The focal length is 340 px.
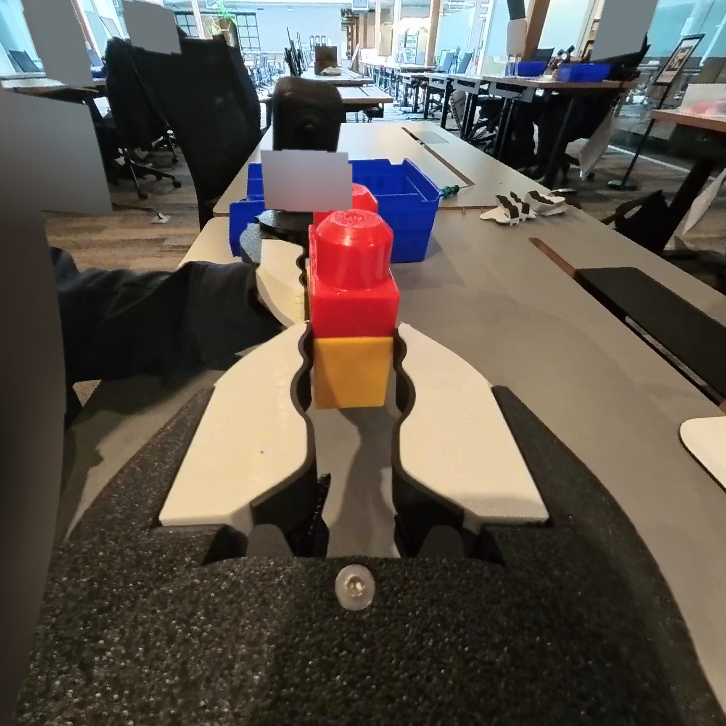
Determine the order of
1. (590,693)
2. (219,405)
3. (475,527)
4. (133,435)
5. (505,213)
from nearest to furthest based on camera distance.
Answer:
(590,693), (475,527), (219,405), (133,435), (505,213)

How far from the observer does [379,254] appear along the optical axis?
108 millimetres

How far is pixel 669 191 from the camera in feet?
10.371

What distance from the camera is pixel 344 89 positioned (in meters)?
2.892

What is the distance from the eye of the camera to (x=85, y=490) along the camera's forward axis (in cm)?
24.9

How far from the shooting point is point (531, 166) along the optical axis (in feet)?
11.440

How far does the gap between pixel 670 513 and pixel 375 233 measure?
11.55 inches

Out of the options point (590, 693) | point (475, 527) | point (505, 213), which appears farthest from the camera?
point (505, 213)

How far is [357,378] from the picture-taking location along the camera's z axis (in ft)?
0.448

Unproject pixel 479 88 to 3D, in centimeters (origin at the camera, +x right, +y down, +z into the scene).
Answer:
(123.6, -292.5, 351.9)

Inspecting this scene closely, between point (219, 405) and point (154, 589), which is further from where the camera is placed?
point (219, 405)

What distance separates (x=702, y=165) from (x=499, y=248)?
6.936ft

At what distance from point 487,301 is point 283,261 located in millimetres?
324

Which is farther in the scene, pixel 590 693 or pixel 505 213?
pixel 505 213

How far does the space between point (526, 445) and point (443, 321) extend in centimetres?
34.7

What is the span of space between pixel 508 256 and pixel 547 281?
87 mm

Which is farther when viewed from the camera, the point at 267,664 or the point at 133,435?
the point at 133,435

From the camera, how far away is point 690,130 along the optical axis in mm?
1543

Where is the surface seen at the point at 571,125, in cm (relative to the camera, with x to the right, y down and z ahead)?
(170.4, -195.2, 274.5)

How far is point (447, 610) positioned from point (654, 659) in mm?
27

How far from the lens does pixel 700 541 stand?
23.3 centimetres

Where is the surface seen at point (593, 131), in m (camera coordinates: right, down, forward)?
(1.947, -1.966, 2.840)

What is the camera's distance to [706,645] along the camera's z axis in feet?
0.635
